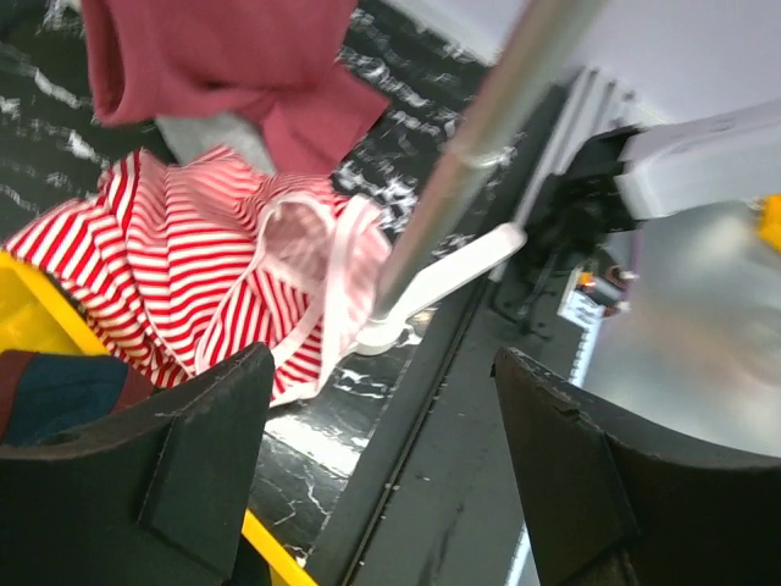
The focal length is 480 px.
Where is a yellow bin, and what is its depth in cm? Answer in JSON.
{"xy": [39, 322], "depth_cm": 36.5}
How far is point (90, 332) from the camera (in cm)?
32.1
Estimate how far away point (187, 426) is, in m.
0.087
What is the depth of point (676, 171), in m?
0.348
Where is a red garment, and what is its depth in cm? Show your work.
Location: (210, 256)
Edge pixels: (33, 222), (367, 317)
Apparent size = √((367 - 33)² + (317 - 222)²) = 347 px
Physical size ≈ 22.6 cm
Depth = focal length × physical size / apparent size = 480 × 22.6 / 347 = 31.3 cm
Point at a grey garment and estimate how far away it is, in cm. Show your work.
Location: (190, 137)
Edge pixels: (161, 133), (265, 145)
Apparent size = √((265 - 161)² + (145 - 133)²) = 105 px
Physical size ≈ 9.6 cm
Depth = focal length × physical size / apparent size = 480 × 9.6 / 105 = 43.9 cm
